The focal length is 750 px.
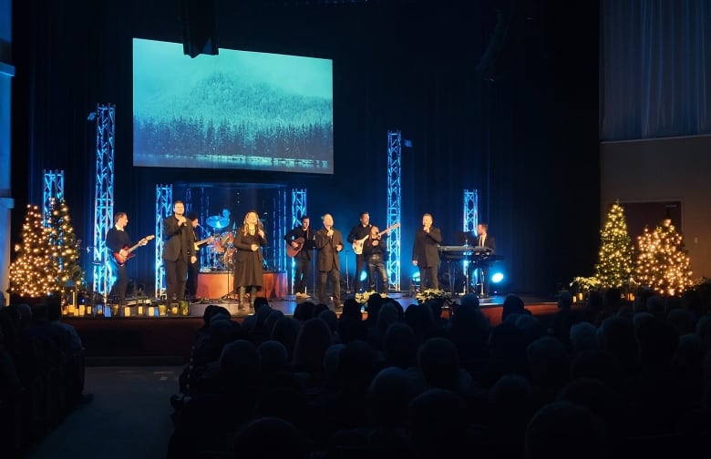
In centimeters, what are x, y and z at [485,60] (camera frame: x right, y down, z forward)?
(231, -301, 1339)

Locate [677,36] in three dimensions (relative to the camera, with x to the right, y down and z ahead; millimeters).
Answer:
(6964, -4166, 16281)

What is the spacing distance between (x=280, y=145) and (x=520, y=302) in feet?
31.6

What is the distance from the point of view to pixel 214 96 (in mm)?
15242

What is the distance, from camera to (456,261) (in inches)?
600

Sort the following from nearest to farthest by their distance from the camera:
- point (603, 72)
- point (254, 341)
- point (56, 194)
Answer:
point (254, 341)
point (56, 194)
point (603, 72)

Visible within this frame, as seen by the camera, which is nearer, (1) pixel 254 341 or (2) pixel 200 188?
(1) pixel 254 341

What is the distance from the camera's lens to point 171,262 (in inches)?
482

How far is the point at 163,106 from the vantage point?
48.7 ft

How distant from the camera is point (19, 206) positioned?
43.9 feet

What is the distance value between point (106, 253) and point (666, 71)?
12.3 meters

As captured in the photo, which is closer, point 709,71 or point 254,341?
point 254,341

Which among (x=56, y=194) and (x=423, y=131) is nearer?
(x=56, y=194)

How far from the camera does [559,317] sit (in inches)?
258

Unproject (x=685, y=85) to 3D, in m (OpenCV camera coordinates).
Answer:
(7.11, -3.12, 16.27)

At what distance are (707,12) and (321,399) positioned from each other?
1528 centimetres

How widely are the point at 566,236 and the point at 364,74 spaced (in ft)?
19.1

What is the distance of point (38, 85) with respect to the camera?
14.2 m

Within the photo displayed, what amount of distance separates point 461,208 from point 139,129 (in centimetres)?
731

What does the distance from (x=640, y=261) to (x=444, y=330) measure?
396 inches

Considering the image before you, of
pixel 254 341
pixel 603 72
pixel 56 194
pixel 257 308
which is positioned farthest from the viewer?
pixel 603 72

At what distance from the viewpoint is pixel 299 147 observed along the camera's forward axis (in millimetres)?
15906

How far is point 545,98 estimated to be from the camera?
16891 millimetres
